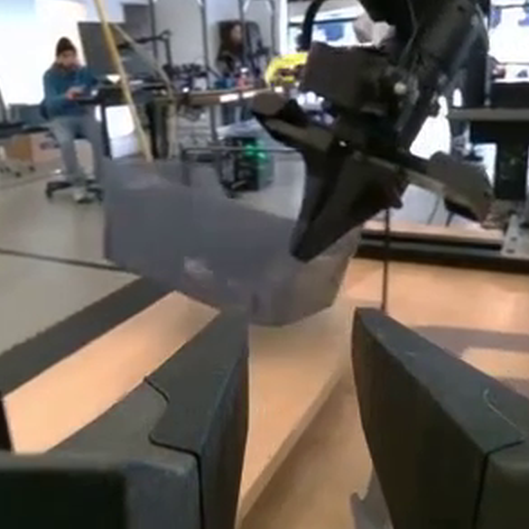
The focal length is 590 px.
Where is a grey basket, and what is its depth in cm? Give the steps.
Pixel: (203, 244)
Edge pixels: (105, 190), (337, 291)
Apparent span = √((337 - 105)² + (291 - 190)²) = 253 px
Physical span ≈ 19.4 cm
Depth = focal length × physical span / apparent span = 590 × 19.4 / 253 = 45.2 cm
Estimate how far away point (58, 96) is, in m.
4.79
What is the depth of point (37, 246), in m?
3.82
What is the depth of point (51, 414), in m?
0.39
